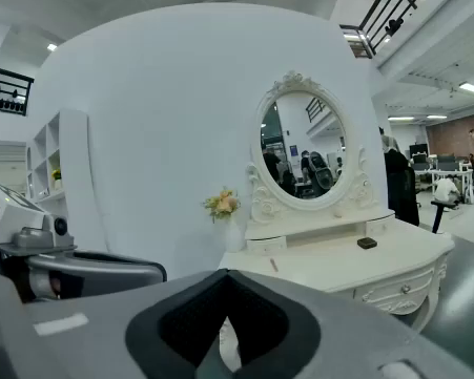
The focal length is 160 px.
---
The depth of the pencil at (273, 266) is 23 inches.
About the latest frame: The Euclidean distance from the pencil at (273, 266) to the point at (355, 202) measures 22 inches.
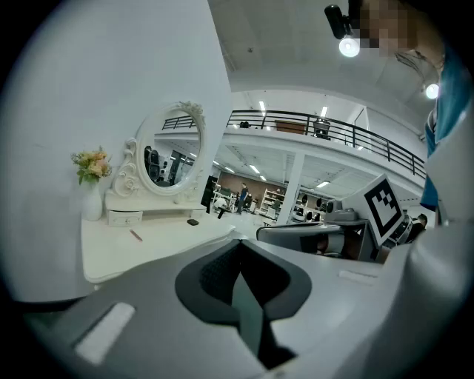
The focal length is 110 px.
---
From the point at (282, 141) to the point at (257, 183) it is 139 inches.
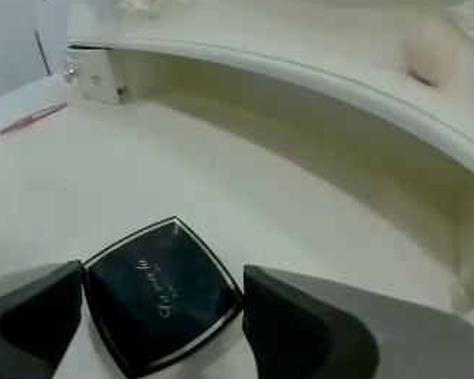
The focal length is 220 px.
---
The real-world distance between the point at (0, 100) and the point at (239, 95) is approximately 18 inches.
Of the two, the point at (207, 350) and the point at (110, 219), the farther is the point at (110, 219).
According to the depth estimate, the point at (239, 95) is 11 inches from the camera.
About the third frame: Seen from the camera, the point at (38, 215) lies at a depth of 5 inches.
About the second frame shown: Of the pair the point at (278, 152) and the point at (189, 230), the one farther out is the point at (278, 152).
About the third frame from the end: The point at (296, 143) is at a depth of 31 inches.
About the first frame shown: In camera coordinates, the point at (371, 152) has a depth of 27 inches.
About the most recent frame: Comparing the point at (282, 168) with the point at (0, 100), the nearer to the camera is the point at (282, 168).
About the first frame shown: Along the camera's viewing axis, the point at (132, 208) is 37 inches out.
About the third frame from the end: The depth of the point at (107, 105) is 36 inches.
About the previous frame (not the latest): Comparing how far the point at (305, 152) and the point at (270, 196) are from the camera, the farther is the point at (270, 196).
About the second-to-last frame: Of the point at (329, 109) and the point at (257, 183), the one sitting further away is the point at (257, 183).
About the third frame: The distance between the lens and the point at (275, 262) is 5 inches.
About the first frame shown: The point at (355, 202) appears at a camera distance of 28 inches.
